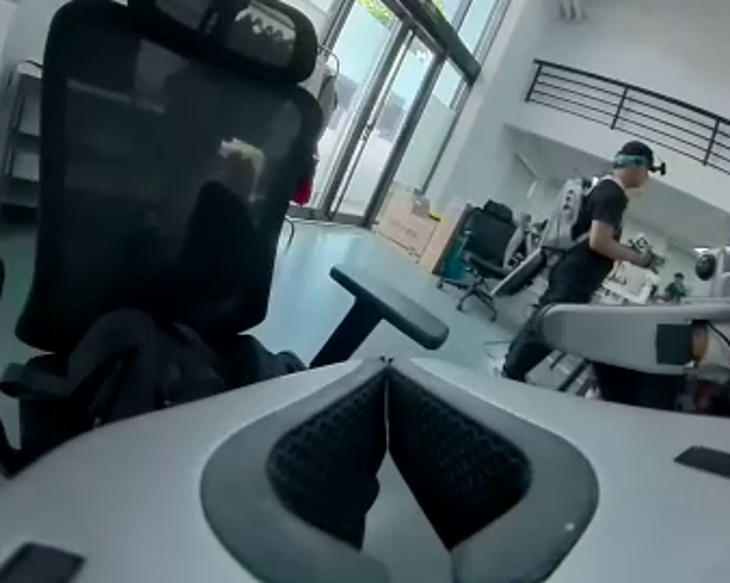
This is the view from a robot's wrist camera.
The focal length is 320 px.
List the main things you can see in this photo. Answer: There are office chairs, a person, cardboard boxes, tall glass doors, a black railing and gripper jaws in the foreground.
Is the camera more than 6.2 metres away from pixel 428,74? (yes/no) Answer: no
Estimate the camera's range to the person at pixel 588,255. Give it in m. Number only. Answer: 1.49
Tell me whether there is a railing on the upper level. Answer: Yes, there is.
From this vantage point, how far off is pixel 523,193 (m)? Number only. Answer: 6.79
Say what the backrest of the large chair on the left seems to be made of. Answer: Black mesh fabric
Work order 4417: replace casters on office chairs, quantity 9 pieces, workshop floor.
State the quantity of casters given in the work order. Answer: The work order gives a quantity of 9 pieces.
